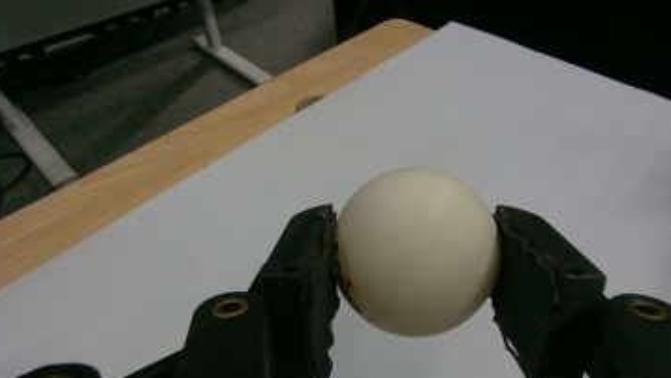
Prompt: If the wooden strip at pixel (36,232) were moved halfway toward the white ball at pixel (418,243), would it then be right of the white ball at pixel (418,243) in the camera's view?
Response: No.

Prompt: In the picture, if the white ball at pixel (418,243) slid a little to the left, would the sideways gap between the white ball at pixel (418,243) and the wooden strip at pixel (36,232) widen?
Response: No.

